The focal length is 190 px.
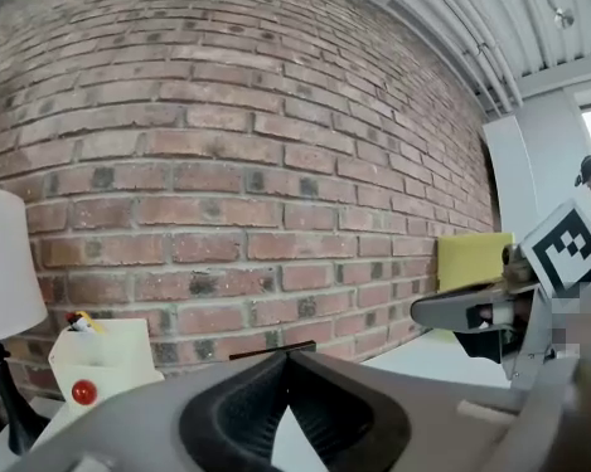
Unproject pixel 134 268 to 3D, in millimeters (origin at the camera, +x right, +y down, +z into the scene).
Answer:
(-246, 44, 233)

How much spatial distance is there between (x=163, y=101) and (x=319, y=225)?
0.38m

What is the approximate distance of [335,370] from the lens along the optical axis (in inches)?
2.93

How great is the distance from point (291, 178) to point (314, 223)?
9.6 centimetres

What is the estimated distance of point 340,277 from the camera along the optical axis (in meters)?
0.39

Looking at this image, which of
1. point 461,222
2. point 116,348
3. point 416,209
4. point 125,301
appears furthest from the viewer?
point 461,222

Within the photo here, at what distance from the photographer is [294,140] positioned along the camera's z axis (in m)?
0.37

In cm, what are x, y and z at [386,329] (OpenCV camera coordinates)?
(24.3, 23.9, 44.0)

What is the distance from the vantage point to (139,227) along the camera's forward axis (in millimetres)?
242

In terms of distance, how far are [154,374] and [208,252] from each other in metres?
0.22

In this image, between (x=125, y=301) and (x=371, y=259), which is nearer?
(x=125, y=301)

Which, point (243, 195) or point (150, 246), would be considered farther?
point (243, 195)

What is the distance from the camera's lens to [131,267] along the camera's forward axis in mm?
232

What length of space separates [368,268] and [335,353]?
20.6 cm

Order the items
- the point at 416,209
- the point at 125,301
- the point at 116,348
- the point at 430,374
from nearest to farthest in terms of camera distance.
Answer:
the point at 116,348 → the point at 125,301 → the point at 430,374 → the point at 416,209

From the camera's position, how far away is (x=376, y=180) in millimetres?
456

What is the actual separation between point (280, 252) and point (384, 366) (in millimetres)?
369

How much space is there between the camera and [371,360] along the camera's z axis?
400 millimetres

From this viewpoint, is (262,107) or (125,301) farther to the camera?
(262,107)

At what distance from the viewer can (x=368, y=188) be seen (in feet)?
1.45

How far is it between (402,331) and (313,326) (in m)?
0.32

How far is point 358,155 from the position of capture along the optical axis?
0.44 meters

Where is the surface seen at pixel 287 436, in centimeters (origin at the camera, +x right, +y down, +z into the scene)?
(-0.7, 29.1, 18.9)
